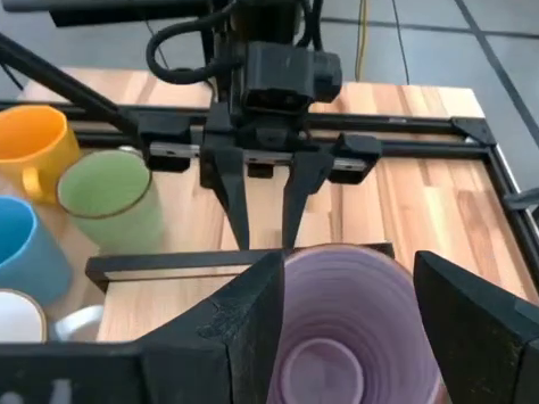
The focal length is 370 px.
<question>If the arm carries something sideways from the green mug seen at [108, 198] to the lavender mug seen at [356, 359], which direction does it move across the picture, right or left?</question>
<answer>right</answer>
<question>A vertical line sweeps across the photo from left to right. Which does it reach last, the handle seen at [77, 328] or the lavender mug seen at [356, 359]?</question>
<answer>the lavender mug</answer>
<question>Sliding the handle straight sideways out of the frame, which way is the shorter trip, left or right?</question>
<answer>left</answer>
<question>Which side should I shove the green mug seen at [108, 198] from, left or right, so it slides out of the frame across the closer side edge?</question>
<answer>right</answer>
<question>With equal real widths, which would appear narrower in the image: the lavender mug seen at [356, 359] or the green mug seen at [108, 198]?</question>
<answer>the green mug</answer>
